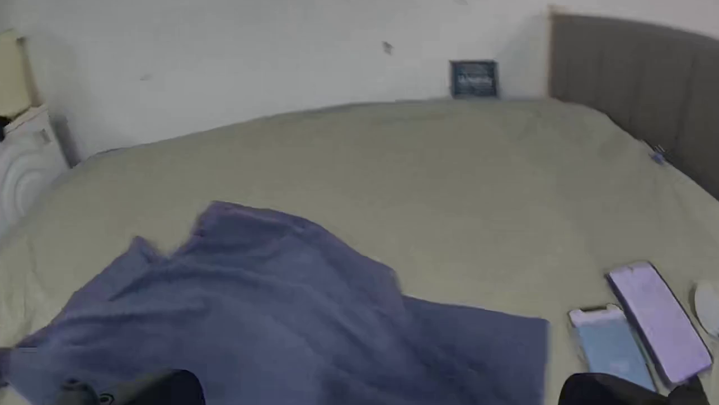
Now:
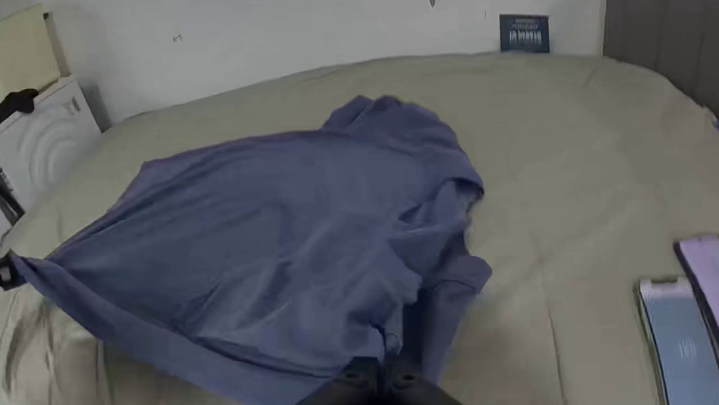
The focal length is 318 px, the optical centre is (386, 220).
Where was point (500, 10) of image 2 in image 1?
[451, 56]
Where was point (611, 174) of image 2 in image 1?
[546, 215]
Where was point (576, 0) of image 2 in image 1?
[522, 43]
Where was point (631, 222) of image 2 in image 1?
[563, 258]
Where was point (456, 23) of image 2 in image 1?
[409, 70]
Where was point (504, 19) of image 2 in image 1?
[454, 65]
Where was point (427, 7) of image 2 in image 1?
[382, 55]
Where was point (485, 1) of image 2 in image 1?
[437, 48]
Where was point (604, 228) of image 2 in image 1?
[537, 266]
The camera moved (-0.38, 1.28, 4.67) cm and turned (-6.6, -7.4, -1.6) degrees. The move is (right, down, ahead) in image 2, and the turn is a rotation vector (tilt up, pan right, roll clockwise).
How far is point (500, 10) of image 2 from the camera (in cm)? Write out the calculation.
In image 1: (451, 56)
Lens distortion: too large to triangulate
Estimated depth ≈ 85.8 cm
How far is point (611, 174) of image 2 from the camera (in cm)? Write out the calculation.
In image 1: (546, 215)
Lens distortion: too large to triangulate
Estimated depth ≈ 33.7 cm
